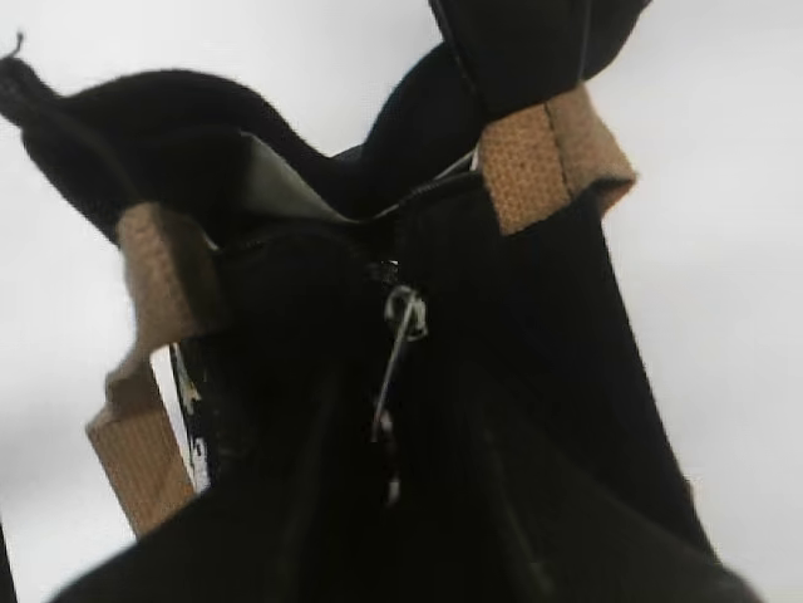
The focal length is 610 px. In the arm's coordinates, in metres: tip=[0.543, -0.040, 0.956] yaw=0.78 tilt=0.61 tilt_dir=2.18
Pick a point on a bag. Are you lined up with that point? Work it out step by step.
Bag: at (339, 402)
Where the gripper would land if it went straight down: (348, 396)
Offset right in the picture ≈ -0.012 m
Offset up in the picture ≈ 0.002 m
Picture right, in the arm's axes = (cos(yaw), sin(yaw)) = (cos(0.78), sin(0.78)) = (0.711, 0.703)
Picture up, in the arm's axes = (-sin(yaw), cos(yaw)) = (-0.703, 0.711)
Move = offset right × picture right + offset up × picture up = -0.012 × (0.711, 0.703) + 0.002 × (-0.703, 0.711) = (-0.010, -0.007) m
Goal = tip + move = (0.543, -0.040) + (-0.010, -0.007) = (0.533, -0.047) m
Length of the move = √((-0.010)² + (-0.007)²) = 0.012 m
Lined up (within 0.02 m)? 0.012 < 0.02, so yes
